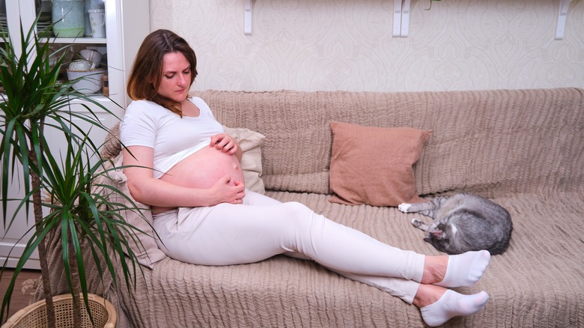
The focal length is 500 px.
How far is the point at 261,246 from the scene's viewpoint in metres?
1.59

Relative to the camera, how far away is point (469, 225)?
5.95 feet

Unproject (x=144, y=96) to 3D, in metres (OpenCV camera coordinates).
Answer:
(-0.51, -0.23, 1.74)

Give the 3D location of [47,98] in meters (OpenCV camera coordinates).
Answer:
(-0.59, -0.16, 1.22)

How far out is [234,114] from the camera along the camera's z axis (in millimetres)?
2262

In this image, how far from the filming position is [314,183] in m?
2.25

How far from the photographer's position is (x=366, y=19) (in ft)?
7.96

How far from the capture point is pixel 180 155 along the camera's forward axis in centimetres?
174

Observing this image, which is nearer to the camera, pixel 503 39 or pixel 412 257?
pixel 412 257

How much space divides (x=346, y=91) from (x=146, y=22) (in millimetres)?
1017

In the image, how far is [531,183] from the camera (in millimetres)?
2248

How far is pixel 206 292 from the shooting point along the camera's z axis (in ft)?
5.13

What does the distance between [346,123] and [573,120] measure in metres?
1.02

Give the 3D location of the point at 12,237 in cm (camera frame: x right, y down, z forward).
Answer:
(-133, 35, 238)

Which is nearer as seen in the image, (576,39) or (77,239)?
(77,239)

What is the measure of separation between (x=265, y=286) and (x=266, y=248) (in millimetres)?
121

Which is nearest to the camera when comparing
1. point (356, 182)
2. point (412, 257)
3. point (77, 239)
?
point (77, 239)

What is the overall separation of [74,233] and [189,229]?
46 cm

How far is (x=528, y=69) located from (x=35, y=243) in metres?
2.30

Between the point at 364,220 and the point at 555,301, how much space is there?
0.71 m

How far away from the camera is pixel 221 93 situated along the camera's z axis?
2.32 meters

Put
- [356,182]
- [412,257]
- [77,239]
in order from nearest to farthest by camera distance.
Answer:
[77,239] < [412,257] < [356,182]

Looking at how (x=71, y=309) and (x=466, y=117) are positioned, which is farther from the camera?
(x=466, y=117)
